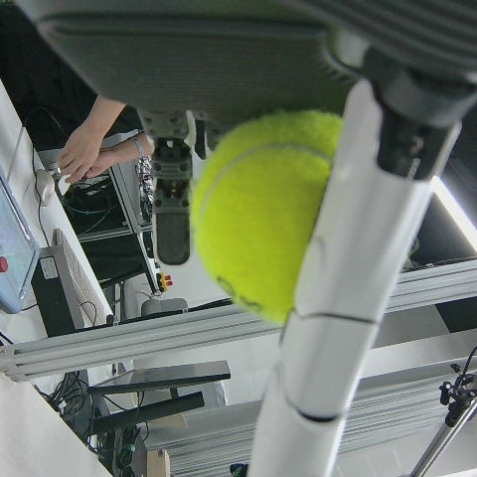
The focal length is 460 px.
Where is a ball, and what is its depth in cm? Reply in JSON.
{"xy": [259, 189], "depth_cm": 11.0}
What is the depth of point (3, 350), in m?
0.694
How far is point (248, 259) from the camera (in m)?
0.119
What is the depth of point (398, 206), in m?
0.089
